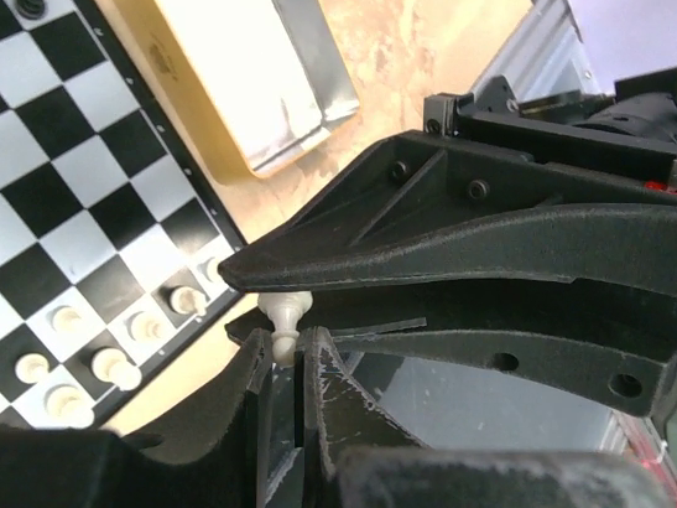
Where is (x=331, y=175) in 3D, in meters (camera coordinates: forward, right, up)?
(0.444, -0.007, 0.065)

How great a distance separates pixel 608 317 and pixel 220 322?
0.28m

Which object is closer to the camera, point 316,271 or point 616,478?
point 616,478

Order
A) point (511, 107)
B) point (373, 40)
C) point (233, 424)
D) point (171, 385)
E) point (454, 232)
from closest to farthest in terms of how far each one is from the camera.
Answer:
point (233, 424) < point (454, 232) < point (171, 385) < point (373, 40) < point (511, 107)

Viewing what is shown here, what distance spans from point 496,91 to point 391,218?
18.97 inches

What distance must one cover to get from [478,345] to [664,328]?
4.8 centimetres

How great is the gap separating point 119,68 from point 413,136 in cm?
22.2

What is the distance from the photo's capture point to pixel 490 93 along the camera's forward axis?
57.5 centimetres

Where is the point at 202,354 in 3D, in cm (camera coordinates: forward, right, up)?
(36.6, -9.4, -7.0)

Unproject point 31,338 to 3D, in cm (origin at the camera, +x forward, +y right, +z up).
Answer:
(28.5, -16.8, -4.6)

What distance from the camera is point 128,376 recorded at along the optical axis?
316 mm

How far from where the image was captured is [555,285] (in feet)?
0.53

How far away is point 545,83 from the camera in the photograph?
2.118 ft

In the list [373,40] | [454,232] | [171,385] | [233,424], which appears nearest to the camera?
[233,424]

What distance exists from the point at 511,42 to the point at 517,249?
1.811 ft

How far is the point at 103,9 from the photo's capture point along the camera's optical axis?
315mm

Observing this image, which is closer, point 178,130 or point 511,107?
point 178,130

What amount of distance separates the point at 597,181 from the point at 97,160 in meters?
0.27

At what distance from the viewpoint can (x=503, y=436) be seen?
59.3 centimetres

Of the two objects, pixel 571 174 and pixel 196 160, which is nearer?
pixel 571 174

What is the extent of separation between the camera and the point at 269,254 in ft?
0.49

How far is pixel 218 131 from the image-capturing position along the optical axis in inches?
13.15

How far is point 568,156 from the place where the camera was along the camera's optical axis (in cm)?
15.8
